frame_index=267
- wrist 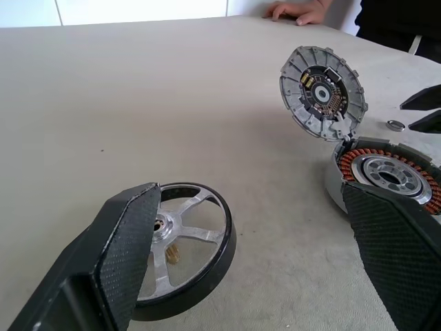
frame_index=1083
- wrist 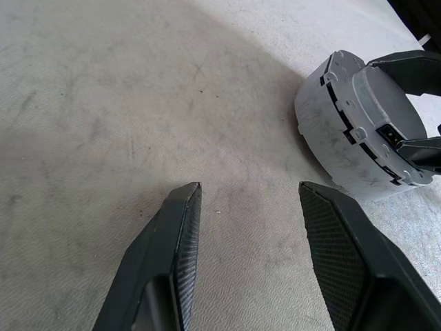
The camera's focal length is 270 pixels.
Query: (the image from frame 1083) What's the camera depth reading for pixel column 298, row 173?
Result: about 13.6 cm
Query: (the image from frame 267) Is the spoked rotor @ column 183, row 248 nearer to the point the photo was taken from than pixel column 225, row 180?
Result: yes
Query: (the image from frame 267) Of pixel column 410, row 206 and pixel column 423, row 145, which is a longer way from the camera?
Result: pixel column 423, row 145
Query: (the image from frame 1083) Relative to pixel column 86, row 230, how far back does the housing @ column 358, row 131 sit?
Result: about 4.8 cm
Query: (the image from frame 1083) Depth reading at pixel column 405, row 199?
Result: about 18.2 cm
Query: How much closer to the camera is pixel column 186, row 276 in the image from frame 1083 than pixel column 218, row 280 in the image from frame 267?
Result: 4.5 cm
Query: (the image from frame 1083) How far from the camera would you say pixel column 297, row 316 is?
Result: about 10.0 cm
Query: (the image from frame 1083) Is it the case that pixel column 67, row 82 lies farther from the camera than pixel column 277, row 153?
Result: no
